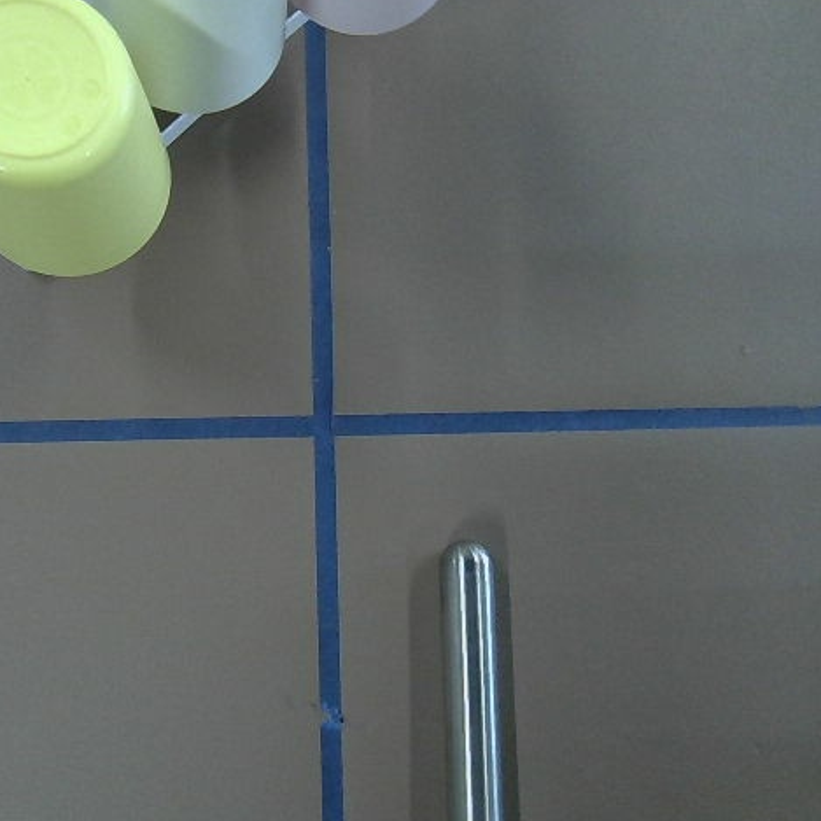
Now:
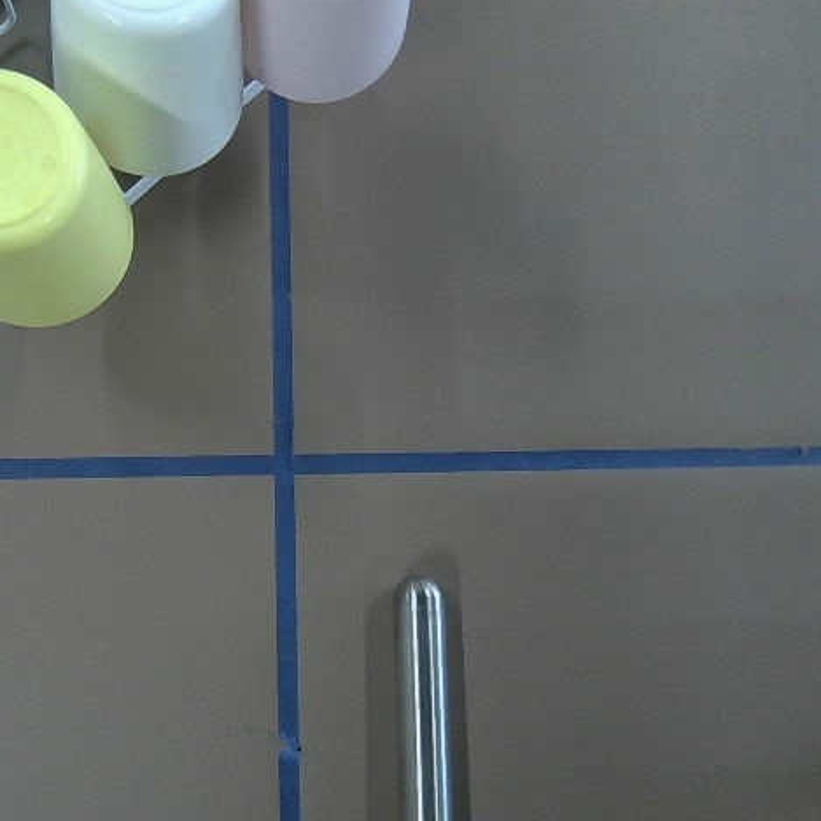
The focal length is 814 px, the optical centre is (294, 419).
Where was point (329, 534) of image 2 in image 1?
[372, 498]
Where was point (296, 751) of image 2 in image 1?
[338, 722]
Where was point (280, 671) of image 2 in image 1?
[322, 639]
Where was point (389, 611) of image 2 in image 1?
[434, 577]
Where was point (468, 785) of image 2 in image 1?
[516, 755]
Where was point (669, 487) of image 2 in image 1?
[725, 447]
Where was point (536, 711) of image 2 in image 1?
[586, 680]
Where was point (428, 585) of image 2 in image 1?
[475, 550]
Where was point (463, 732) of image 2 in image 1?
[510, 702]
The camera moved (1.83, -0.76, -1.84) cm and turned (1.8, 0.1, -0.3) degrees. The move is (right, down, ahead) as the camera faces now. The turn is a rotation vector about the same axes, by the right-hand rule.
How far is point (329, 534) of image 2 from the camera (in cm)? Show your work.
In image 1: (372, 498)
Lens distortion: small
Without the rotation = (372, 498) rotated by (-1.8, -0.1, 0.3) degrees = (370, 524)
Shift in x = 370 - 329 = 41 px
Pixels from centre = 370 - 294 = 76 px
Depth = (focal length * move right - pixels from centre * move ahead) / shift = (814 * 1.83 - 76 * (-1.84)) / 41 = (1489.62 - (-139.84)) / 41 = 1629.46 / 41 = 39.7 cm
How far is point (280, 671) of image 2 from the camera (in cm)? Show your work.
In image 1: (322, 639)
Lens distortion: small
Without the rotation = (322, 639) rotated by (-1.8, -0.1, 0.3) degrees = (320, 667)
Shift in x = 320 - 280 = 40 px
Pixels from centre = 320 - 294 = 26 px
Depth = (focal length * move right - pixels from centre * move ahead) / shift = (814 * 1.83 - 26 * (-1.84)) / 40 = (1489.62 - (-47.84)) / 40 = 1537.46 / 40 = 38.4 cm
